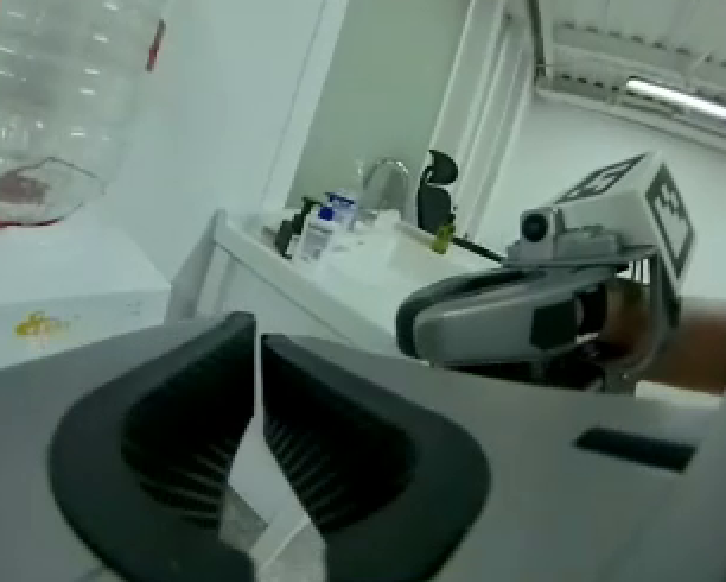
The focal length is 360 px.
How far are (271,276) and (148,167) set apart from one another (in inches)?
12.69

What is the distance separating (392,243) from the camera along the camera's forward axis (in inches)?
53.00

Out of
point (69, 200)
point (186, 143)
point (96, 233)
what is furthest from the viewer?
point (186, 143)

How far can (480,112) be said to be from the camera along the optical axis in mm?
2985

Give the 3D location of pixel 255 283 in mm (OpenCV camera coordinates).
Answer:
(-222, -8, 749)

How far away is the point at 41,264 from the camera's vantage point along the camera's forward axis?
0.27m

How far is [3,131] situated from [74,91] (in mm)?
79

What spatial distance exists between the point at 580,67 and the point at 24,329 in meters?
5.20

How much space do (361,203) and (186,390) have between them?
3.533 feet

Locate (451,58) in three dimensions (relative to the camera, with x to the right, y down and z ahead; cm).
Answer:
(64.1, -138.7, 198.7)

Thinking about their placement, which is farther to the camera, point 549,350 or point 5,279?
point 5,279

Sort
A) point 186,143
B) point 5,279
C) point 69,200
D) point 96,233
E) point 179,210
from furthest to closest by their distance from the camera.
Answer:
point 179,210
point 186,143
point 96,233
point 69,200
point 5,279

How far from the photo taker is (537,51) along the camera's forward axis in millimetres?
3522

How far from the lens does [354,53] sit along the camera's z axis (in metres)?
1.06

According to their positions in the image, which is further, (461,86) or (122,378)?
(461,86)

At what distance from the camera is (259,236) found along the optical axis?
0.80 metres

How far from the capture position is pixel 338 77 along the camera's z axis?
3.419ft

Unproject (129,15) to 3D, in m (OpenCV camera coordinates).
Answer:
(-0.210, -0.247, 0.217)

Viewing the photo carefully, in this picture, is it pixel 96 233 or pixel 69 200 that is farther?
pixel 96 233

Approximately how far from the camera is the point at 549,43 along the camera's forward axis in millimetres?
3190

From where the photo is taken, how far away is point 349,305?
648 mm

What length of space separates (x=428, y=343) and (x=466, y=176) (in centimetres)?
340.7

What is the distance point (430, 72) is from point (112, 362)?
209.8cm
